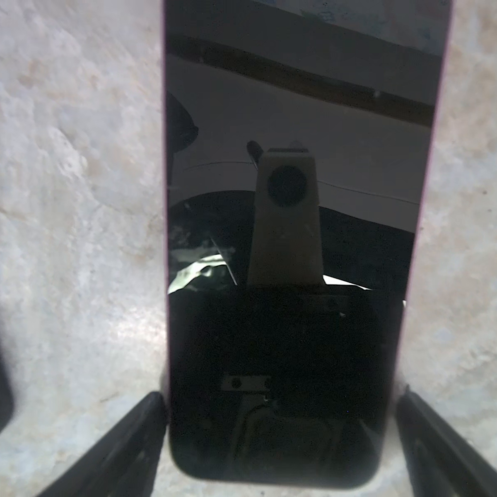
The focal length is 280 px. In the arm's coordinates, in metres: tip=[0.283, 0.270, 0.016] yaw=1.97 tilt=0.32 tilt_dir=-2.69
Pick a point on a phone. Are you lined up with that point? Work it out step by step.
Phone: at (301, 102)
Where the gripper would land: (278, 408)
Error right in the picture ≈ 0.007 m
Error up in the picture ≈ 0.091 m
Picture right, in the arm's axes = (cos(yaw), sin(yaw)) = (cos(1.97), sin(1.97)) = (-0.389, 0.921)
Picture up, in the arm's axes = (-sin(yaw), cos(yaw)) = (-0.921, -0.389)
Move = error right × picture right + error up × picture up = 0.007 × (-0.389, 0.921) + 0.091 × (-0.921, -0.389) = (-0.087, -0.029) m
New position = tip + move = (0.283, 0.270) + (-0.087, -0.029) = (0.196, 0.241) m
Distance to move = √((-0.087)² + (-0.029)²) = 0.092 m
Lined up (within 0.02 m)? 0.092 ≥ 0.02, so no
